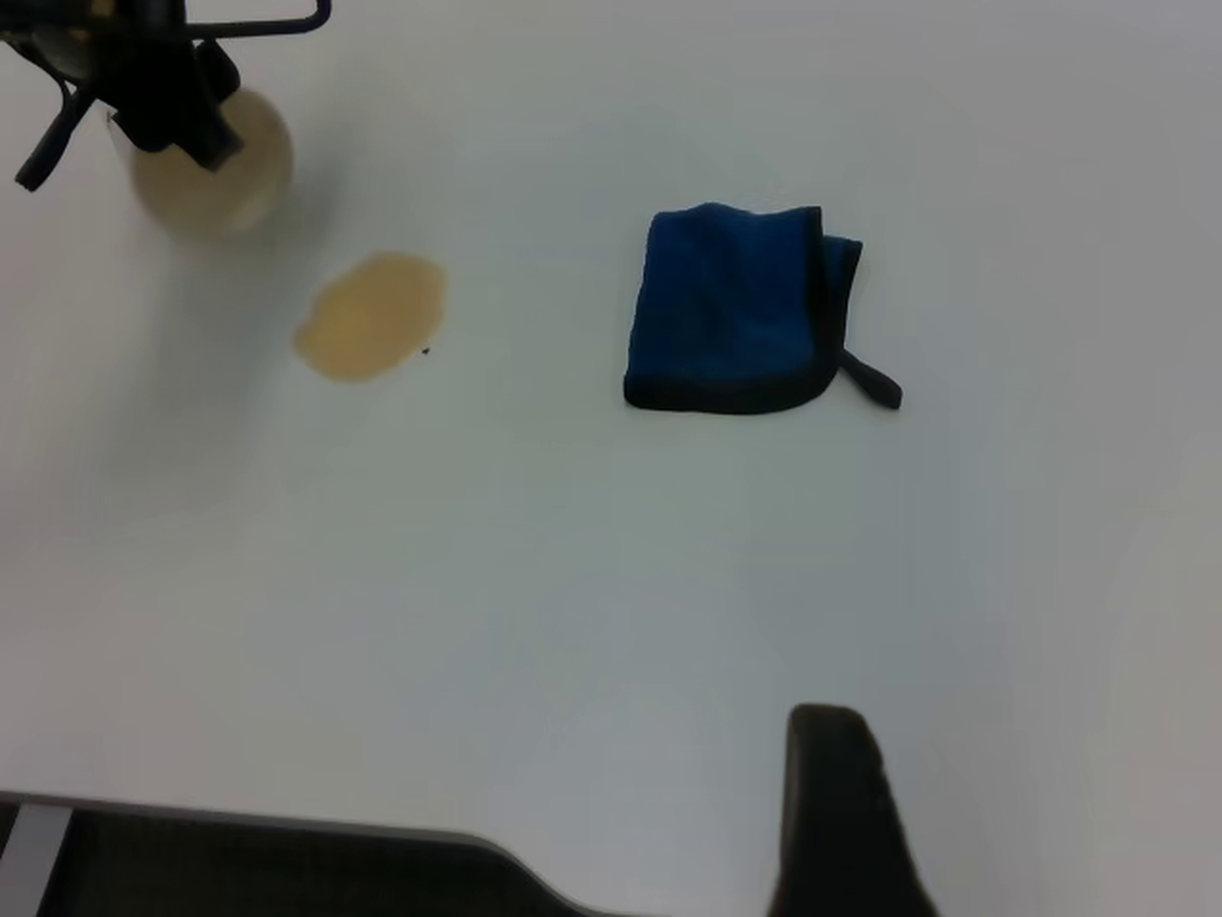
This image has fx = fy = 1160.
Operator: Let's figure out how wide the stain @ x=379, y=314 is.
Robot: 8.9 centimetres
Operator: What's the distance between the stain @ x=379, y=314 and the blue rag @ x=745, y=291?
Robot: 19.5 centimetres
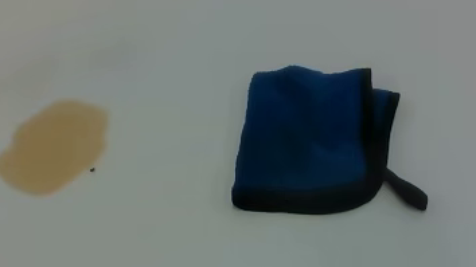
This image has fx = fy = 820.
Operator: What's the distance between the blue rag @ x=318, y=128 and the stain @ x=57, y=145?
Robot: 19.7 centimetres
